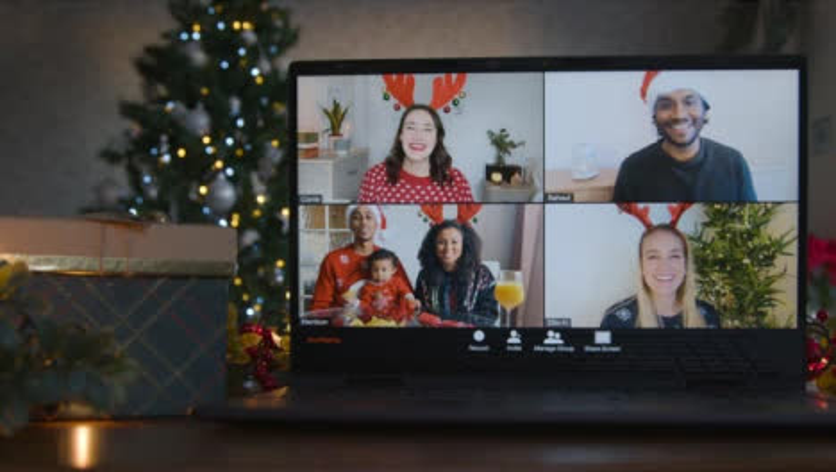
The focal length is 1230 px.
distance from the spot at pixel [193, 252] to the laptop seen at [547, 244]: 0.247 m
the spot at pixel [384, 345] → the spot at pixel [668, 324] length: 0.197 m
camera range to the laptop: 0.861 m
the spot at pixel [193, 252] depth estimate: 0.776 m
